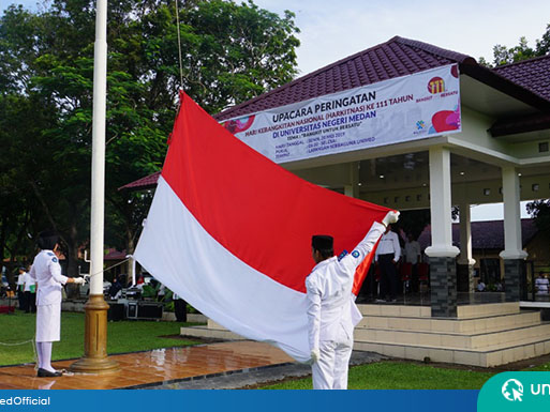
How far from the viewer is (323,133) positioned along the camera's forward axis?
1214 centimetres

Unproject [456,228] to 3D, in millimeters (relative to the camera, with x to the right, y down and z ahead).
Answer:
(10936, 1360, 38324)

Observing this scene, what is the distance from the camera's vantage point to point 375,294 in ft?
49.1

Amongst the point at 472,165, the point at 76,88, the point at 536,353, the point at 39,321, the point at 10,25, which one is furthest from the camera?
the point at 10,25

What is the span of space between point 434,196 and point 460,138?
1176 millimetres

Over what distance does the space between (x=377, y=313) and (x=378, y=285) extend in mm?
2235

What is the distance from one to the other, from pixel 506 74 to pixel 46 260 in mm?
11943

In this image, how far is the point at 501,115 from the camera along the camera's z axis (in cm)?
1264

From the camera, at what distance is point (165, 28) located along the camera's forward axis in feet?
86.9

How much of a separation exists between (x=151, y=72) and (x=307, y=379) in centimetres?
2148

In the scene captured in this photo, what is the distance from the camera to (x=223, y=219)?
265 inches

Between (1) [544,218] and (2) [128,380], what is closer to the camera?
(2) [128,380]

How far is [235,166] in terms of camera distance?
6909 millimetres

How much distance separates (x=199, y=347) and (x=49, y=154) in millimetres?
19298

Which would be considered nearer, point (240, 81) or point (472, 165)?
point (472, 165)

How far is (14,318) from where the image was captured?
19238mm

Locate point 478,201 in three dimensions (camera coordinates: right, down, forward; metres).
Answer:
(5.63, -0.12, 17.56)

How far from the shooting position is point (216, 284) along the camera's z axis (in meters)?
6.47

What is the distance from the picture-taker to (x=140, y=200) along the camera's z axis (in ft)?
97.4

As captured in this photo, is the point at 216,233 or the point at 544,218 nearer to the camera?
the point at 216,233

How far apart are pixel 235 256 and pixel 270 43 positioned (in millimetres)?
24168

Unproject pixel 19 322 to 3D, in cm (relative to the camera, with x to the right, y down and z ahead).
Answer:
(-724, 331, 1768)

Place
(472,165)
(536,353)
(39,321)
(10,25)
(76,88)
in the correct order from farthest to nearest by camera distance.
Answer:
1. (10,25)
2. (76,88)
3. (472,165)
4. (536,353)
5. (39,321)
